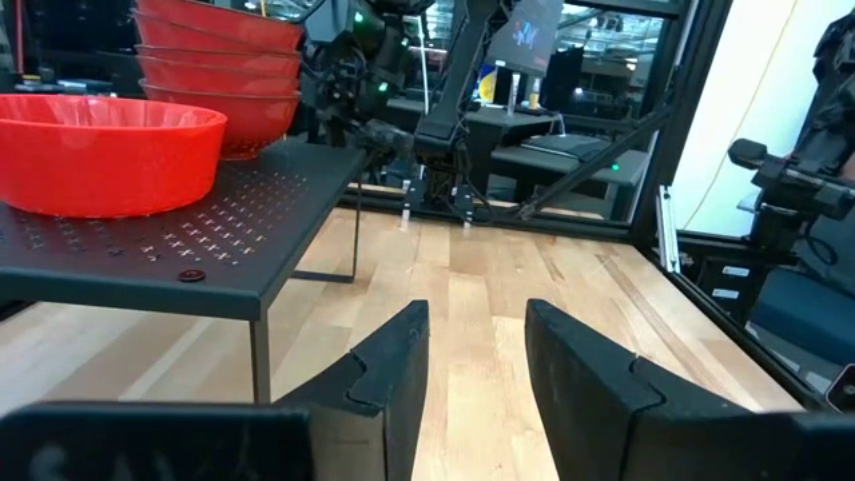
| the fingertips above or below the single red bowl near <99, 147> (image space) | below |
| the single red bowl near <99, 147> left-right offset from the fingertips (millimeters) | left: 156 |
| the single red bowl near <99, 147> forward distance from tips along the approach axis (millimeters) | 93 |
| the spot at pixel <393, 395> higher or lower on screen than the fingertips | lower |
